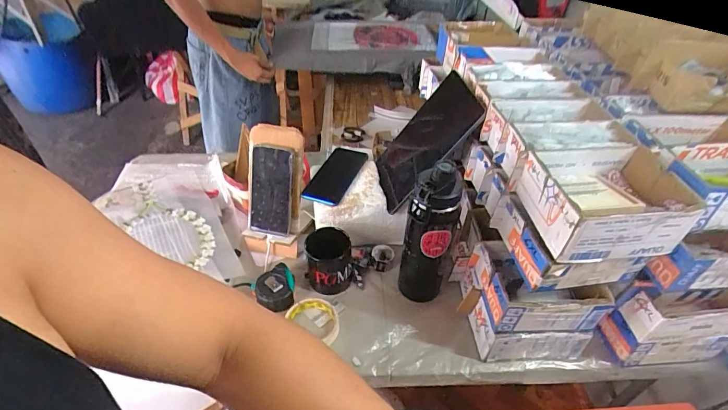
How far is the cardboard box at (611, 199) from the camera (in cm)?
51.4
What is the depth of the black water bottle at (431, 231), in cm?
66.0
